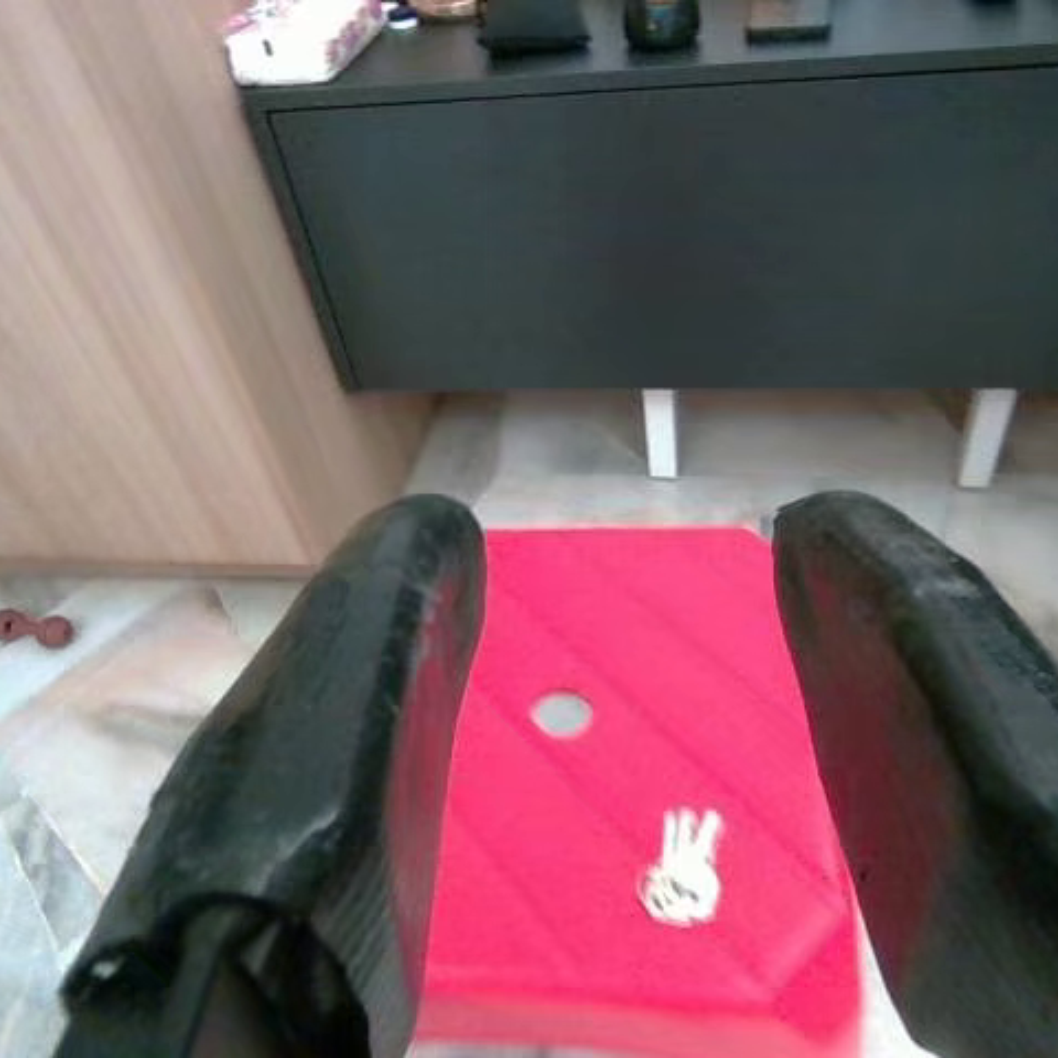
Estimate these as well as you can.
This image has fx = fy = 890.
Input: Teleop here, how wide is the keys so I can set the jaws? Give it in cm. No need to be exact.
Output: Close to 3 cm.
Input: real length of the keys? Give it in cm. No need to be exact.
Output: It measures roughly 5 cm.
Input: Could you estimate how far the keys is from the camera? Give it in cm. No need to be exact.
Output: It's roughly 37 cm from the lens.
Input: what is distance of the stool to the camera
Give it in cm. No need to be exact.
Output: About 49 cm.
